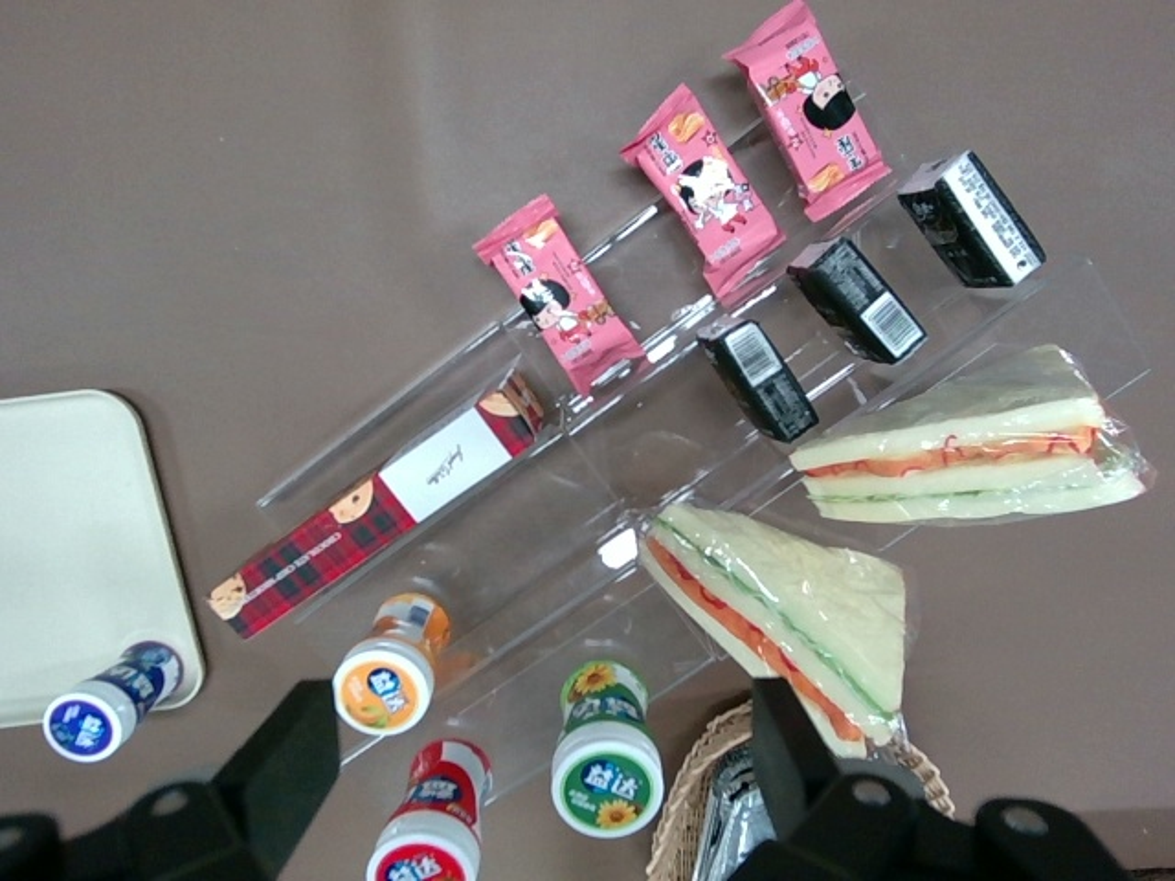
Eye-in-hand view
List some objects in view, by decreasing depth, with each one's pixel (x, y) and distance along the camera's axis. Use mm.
- white tray: [89, 568], 562 mm
- clear plastic tray: [537, 575], 561 mm
- wicker basket: [676, 837], 552 mm
- white bottle: [87, 724], 498 mm
- pink snack packet: [531, 250], 449 mm
- pink snack packet: [678, 147], 435 mm
- red plaid cookie box: [472, 443], 429 mm
- pink snack packet: [790, 68], 425 mm
- white bottle: [384, 685], 397 mm
- small black box: [753, 371], 387 mm
- small black box: [836, 278], 376 mm
- small black box: [957, 204], 370 mm
- white bottle: [436, 832], 353 mm
- white bottle: [606, 779], 342 mm
- wrapped sandwich: [825, 621], 335 mm
- wrapped sandwich: [1021, 434], 300 mm

